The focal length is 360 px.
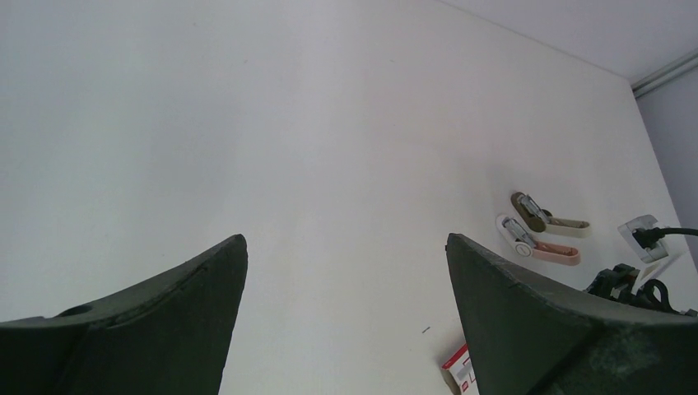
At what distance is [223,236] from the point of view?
35.1 cm

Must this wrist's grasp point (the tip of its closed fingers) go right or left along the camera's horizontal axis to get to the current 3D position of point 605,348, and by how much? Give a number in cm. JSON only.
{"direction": "right", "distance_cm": 4.3}

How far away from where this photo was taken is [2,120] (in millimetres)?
308

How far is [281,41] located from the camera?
1.504 feet

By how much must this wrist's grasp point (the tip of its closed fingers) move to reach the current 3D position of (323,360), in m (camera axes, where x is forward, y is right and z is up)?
(0.201, -0.027, -0.141)

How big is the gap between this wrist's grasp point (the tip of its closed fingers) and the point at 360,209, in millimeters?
275

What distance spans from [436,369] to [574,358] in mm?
371

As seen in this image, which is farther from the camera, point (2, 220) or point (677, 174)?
point (677, 174)

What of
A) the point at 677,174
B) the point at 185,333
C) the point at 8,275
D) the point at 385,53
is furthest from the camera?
the point at 677,174

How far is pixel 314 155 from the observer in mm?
423

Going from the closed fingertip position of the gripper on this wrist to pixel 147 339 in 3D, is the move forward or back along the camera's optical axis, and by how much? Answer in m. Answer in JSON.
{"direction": "back", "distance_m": 0.074}

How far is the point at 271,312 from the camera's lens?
34.6 cm

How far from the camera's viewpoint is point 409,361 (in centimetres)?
38.6

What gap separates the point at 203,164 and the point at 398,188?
0.763ft

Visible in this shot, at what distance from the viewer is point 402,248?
429 mm

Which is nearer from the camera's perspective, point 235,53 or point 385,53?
point 235,53

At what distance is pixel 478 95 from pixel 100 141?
528 millimetres

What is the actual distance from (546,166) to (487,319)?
1.889ft

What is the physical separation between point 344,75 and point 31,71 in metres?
0.331

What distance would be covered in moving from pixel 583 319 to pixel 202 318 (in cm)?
9.5

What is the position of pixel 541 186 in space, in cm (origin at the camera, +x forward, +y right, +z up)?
(57.3, 30.6, 2.3)

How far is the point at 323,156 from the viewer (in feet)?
1.400

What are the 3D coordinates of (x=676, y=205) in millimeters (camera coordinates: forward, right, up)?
(757, 698, -10)

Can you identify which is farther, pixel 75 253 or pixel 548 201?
pixel 548 201

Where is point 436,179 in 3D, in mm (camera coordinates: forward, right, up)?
(486, 116, 29)

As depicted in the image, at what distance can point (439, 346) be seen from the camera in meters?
0.406

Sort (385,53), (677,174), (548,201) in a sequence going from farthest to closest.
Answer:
(677,174) → (548,201) → (385,53)
